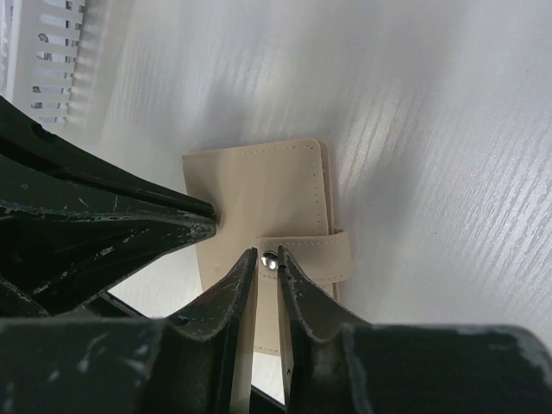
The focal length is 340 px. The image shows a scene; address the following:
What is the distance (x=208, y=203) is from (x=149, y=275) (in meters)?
0.087

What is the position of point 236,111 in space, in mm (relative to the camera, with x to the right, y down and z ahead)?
(-20, -49, 169)

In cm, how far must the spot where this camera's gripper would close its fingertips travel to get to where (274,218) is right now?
1.8

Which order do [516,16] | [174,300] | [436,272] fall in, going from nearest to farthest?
1. [516,16]
2. [436,272]
3. [174,300]

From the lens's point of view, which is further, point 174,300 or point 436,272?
point 174,300

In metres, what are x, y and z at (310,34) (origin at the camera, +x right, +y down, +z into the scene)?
(0.015, -0.076, 0.146)

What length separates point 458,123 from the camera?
12.9 cm

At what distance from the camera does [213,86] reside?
0.171 m

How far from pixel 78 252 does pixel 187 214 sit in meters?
0.046

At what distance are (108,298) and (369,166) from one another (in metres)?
0.210

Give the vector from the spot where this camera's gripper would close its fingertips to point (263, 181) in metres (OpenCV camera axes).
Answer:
(-0.002, -0.033, 0.007)

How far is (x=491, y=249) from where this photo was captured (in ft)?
0.437

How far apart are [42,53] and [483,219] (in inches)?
9.28

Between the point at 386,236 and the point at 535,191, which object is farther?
the point at 386,236

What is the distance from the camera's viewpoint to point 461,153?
13.1cm

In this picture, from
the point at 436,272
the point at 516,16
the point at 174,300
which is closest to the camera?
the point at 516,16

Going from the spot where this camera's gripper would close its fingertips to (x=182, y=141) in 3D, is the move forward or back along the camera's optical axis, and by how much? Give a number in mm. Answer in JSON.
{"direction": "forward", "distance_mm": 38}

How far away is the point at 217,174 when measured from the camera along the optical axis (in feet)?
0.544

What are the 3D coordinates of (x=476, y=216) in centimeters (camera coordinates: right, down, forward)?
(8.0, 0.2, 13.3)

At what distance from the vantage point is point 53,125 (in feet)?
0.707

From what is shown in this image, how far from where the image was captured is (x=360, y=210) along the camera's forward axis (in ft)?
0.500

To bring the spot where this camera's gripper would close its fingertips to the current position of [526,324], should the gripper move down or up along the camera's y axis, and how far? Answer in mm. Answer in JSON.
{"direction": "down", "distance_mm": 26}

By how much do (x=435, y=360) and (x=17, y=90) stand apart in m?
0.229

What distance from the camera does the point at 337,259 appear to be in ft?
0.489

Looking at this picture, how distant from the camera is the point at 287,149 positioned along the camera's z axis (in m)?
0.149

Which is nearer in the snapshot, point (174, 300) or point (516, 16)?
point (516, 16)

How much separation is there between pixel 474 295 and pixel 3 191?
171 millimetres
